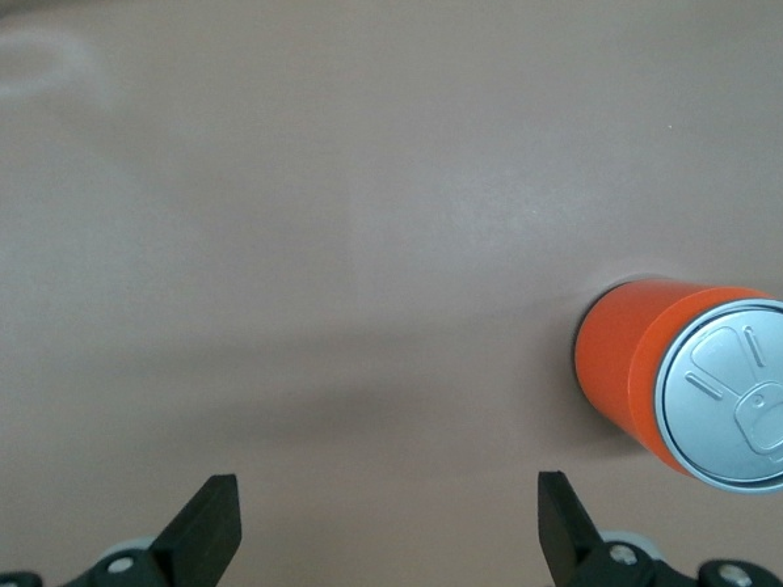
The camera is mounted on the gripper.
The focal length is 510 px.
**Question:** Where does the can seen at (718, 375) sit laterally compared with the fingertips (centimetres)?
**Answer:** 25.6 to the right

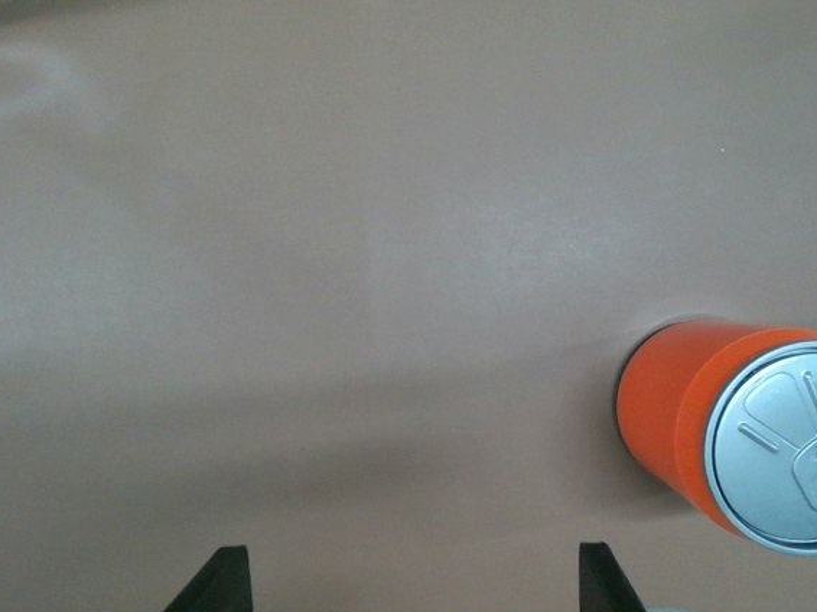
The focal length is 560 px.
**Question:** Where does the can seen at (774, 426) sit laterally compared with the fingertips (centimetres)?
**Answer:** 25.3 to the right

